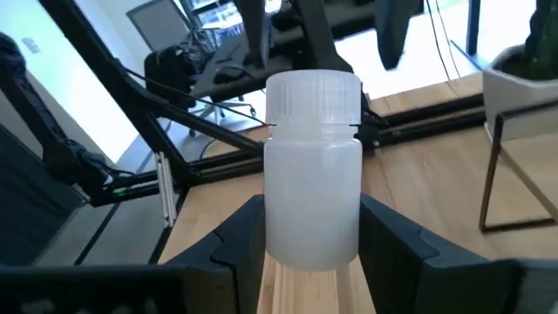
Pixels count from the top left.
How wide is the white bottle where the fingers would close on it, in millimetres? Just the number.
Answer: 32
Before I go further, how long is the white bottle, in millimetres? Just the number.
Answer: 63
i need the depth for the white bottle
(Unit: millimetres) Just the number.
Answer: 86
